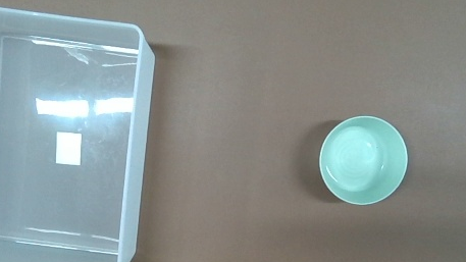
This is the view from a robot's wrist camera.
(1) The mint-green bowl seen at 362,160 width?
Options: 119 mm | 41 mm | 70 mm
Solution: 119 mm
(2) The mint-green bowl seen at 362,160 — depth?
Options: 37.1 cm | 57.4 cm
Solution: 57.4 cm
